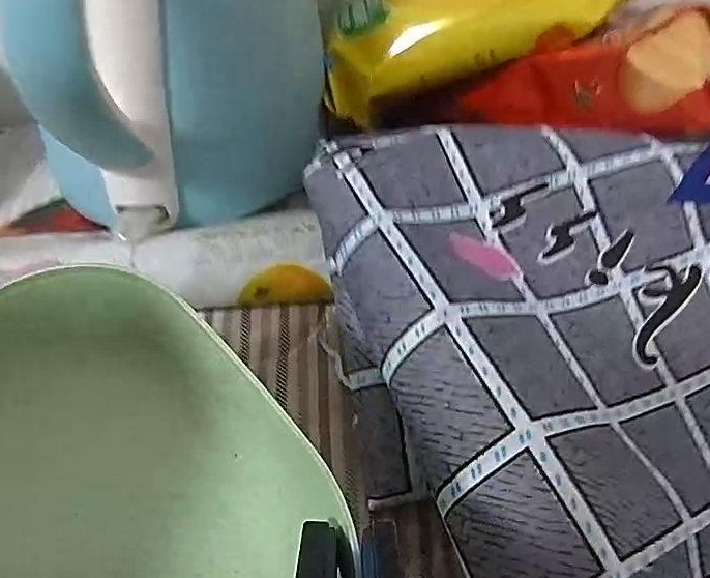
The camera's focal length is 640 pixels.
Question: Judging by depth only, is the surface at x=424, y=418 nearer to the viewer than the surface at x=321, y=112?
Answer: yes

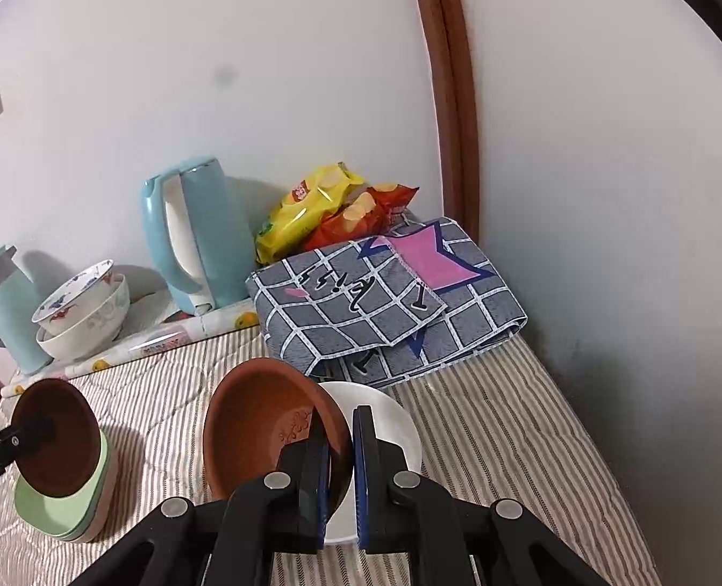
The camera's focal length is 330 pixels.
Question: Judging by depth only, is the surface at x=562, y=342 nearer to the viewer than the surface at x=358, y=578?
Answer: no

